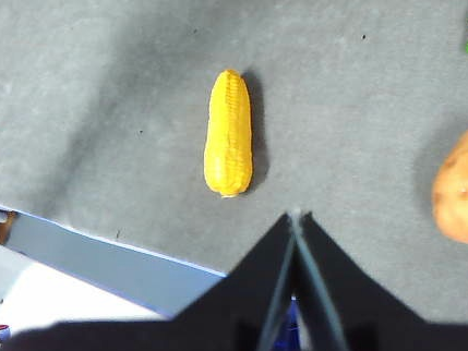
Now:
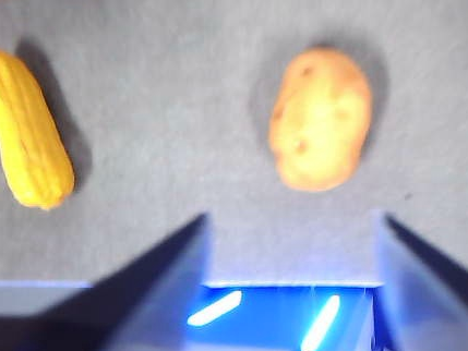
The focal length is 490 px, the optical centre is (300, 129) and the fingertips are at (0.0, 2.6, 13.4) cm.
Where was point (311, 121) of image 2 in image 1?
out of view
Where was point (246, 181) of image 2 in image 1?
[392, 224]
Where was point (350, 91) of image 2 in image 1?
out of view
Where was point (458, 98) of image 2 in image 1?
out of view
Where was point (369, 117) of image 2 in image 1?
out of view
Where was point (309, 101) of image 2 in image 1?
out of view
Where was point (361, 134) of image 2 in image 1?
out of view
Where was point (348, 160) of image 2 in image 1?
out of view
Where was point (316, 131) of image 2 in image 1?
out of view
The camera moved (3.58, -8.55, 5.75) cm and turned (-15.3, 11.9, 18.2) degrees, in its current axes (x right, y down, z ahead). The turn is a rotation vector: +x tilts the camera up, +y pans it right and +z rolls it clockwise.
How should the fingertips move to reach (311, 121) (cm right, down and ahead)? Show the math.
In image 1: out of view, so can't triangulate
Estimated depth ≈ 29.8 cm
Right of the camera = (x - centre x) × depth / focal length = (311 - 300) × 29.8 / 490 = 0.7 cm
Down from the camera = (y - centre y) × depth / focal length = (121 - 129) × 29.8 / 490 = -0.5 cm
Offset = (right, down, depth) - fingertips = (0.7, -0.5, 29.8) - (0.0, 2.6, 13.4) = (0.7, -3.1, 16.4) cm
Between the fingers? no
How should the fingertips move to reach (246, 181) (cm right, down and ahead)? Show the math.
In image 1: (392, 224)
Lens distortion: small
Corrected for the turn = (392, 224) rotated by (15.3, -11.9, -18.2) degrees = (294, 77)
Disparity in y = 77 - 181 = -104 px
Pixels from centre = 77 - 129 = -52 px
Depth = (focal length × move down - pixels from centre × move ahead) / disparity = (490 × (-8.55) - (-52) × 5.75) / (-104) = (-4189.5 - (-299)) / (-104) = -3890.5 / (-104) = 37.4 cm
Right of the camera = (x - centre x) × depth / focal length = (246 - 300) × 37.4 / 490 = -4.1 cm
Down from the camera = (y - centre y) × depth / focal length = (181 - 129) × 37.4 / 490 = 4.0 cm
Offset = (right, down, depth) - fingertips = (-4.1, 4.0, 37.4) - (0.0, 2.6, 13.4) = (-4.1, 1.4, 24.0) cm
Between the fingers? no
